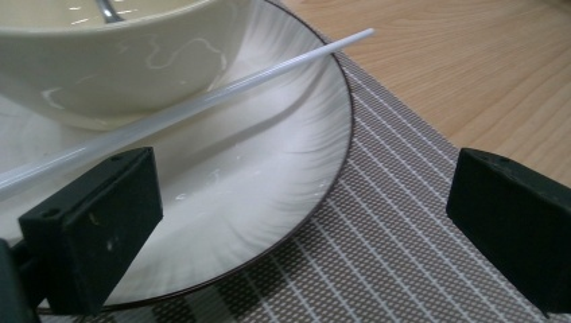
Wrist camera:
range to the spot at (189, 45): 0.093 meters.
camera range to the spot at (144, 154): 0.077 meters.
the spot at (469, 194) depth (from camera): 0.082 meters.
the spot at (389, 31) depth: 0.235 meters.
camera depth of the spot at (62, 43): 0.074 meters.
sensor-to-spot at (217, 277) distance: 0.085 meters.
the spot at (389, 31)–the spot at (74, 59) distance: 0.224 meters.
